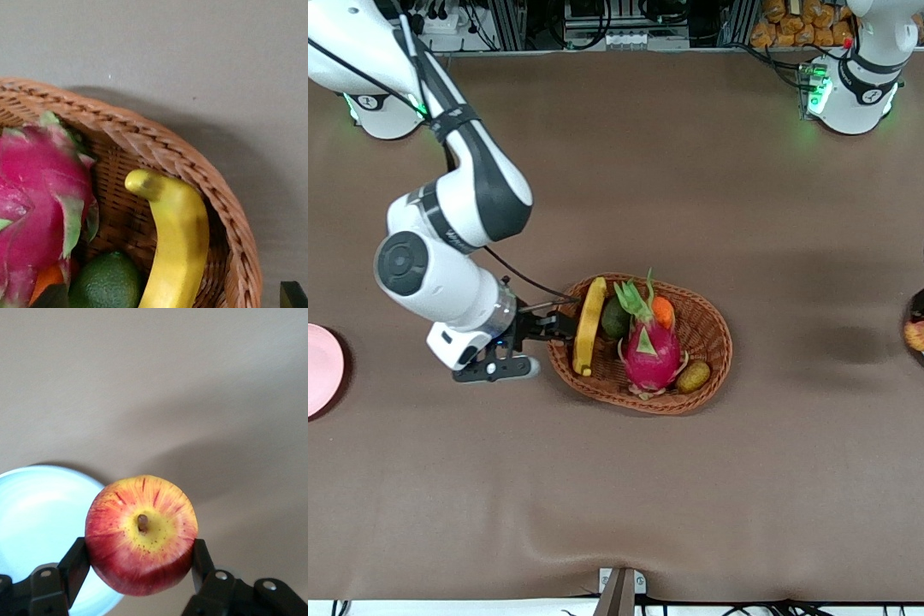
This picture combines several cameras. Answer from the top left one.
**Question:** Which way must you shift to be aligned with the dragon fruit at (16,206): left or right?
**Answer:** Left!

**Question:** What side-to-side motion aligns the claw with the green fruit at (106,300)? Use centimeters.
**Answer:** About 6.1 centimeters to the left, I think.

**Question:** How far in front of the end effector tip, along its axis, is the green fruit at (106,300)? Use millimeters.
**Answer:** I'd say 114 millimeters.

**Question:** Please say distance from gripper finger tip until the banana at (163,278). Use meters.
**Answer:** I estimate 0.117 meters.

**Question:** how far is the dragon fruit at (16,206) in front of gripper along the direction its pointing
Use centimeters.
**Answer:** 9.5 centimeters or so.

